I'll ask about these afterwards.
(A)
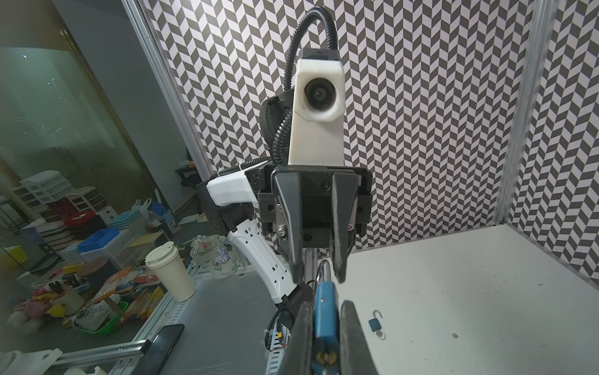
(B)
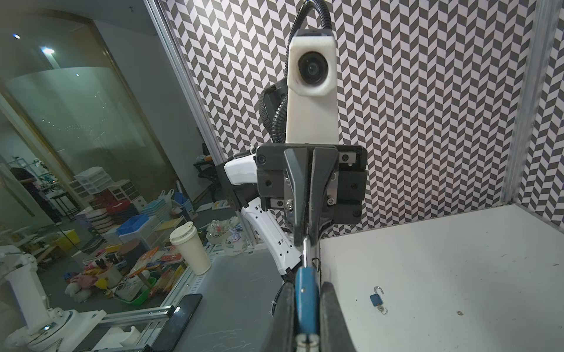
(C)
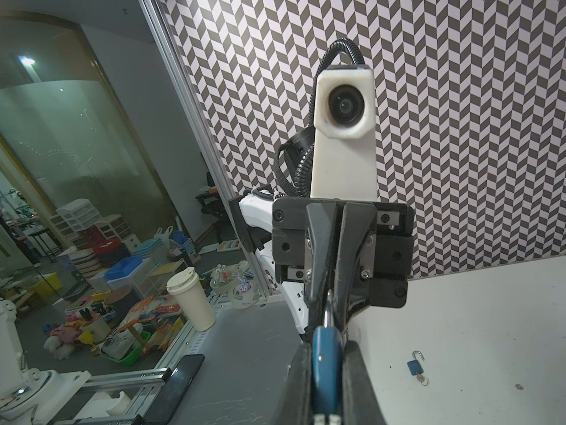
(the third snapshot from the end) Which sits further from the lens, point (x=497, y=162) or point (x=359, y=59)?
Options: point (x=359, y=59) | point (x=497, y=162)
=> point (x=497, y=162)
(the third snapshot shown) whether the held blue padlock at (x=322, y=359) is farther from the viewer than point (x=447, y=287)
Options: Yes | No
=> No
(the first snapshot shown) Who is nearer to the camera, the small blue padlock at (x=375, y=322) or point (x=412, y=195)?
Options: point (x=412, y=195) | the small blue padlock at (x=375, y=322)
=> the small blue padlock at (x=375, y=322)
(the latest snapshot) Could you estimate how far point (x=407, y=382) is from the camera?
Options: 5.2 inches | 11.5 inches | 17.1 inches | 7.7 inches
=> 17.1 inches
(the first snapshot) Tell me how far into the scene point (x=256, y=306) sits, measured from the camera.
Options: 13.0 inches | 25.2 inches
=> 25.2 inches
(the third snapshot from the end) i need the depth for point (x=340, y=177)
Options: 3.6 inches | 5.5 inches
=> 5.5 inches
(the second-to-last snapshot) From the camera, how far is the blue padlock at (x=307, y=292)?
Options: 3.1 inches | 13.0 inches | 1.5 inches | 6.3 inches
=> 3.1 inches
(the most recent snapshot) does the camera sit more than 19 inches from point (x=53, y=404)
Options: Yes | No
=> Yes
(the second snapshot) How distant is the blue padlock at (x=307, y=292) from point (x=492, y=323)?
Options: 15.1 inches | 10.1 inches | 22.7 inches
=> 22.7 inches
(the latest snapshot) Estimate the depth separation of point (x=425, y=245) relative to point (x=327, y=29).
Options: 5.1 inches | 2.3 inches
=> 5.1 inches
